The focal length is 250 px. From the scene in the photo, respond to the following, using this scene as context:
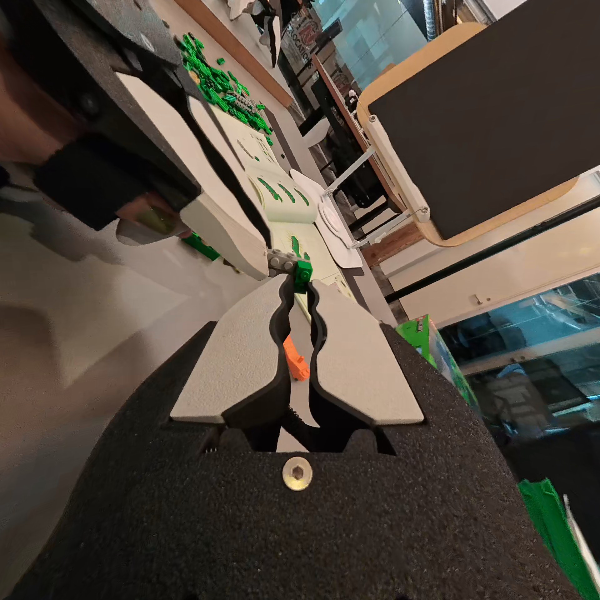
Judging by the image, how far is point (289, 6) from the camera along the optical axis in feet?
8.139

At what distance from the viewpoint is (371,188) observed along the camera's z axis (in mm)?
1687

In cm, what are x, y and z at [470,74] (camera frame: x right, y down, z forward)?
(28.2, -37.3, 41.7)

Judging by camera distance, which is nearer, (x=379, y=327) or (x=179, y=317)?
(x=379, y=327)

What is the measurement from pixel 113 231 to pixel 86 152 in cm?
10.3

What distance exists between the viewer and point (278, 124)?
1.913 feet

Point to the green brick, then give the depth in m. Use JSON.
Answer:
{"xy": [302, 274], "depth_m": 0.137}

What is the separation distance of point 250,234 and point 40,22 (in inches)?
3.13

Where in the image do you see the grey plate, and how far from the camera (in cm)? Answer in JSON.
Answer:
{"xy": [282, 259], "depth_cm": 13.9}

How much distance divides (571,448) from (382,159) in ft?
3.763

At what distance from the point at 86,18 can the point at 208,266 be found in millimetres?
157

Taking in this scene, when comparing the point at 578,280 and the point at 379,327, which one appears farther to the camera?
the point at 578,280

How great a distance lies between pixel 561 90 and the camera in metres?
0.383

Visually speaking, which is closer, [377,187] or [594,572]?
[594,572]

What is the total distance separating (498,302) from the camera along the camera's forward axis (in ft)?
10.374

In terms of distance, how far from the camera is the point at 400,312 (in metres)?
3.533

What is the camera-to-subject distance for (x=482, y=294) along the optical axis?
326.3 cm

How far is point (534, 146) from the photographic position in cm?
39.1

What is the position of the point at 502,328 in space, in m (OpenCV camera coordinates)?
(2.626, 0.372, 3.272)
